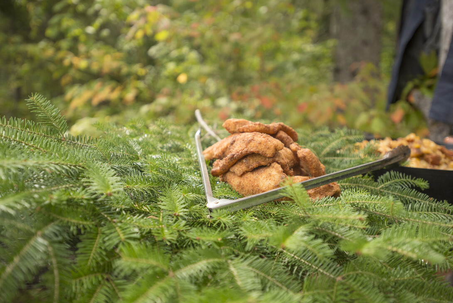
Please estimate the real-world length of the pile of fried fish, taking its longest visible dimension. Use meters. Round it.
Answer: 0.23 meters
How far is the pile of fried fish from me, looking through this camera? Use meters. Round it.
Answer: 0.52 meters
